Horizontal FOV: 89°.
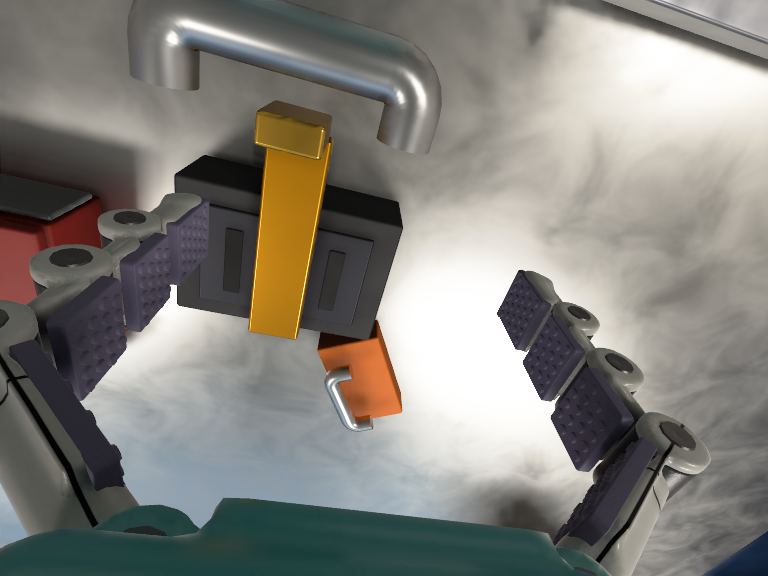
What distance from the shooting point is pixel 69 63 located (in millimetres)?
220

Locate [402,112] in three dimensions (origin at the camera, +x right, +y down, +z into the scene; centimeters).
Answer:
(0.7, -6.3, 14.0)

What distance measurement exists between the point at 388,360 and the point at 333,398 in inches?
2.20

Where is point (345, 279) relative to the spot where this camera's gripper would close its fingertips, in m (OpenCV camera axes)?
(-0.018, 0.005, 0.095)

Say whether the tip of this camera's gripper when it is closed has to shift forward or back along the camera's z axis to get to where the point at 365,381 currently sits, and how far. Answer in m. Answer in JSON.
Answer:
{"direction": "forward", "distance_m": 0.174}

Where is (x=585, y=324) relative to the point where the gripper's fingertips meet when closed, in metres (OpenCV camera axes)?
(0.072, 0.022, -0.024)

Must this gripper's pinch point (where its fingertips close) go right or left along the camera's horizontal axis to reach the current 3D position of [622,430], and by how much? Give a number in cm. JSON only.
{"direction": "right", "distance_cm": 6.5}

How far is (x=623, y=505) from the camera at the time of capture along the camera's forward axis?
0.07 m

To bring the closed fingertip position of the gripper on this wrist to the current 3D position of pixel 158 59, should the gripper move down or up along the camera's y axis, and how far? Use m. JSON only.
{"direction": "up", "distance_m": 0.065}

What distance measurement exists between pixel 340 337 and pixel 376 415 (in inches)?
3.41

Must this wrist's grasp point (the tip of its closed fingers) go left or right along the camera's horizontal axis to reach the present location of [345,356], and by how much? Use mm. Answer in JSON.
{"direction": "left", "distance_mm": 24}

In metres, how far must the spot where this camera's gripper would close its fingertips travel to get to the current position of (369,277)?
0.10

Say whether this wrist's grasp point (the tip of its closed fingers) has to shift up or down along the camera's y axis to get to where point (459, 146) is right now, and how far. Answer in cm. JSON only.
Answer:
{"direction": "up", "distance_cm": 8.1}

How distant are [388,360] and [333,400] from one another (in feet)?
0.18

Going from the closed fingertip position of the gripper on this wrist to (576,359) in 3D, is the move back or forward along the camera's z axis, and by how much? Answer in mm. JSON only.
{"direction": "back", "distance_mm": 35}

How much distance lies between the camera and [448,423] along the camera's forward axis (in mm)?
393

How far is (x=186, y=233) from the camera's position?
0.12 meters

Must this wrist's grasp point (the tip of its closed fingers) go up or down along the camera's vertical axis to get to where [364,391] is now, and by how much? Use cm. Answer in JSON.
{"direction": "down", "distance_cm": 9.8}

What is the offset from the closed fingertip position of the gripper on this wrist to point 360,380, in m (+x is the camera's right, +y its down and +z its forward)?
(-0.013, 0.087, 0.174)

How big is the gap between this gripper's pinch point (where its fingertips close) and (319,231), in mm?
86
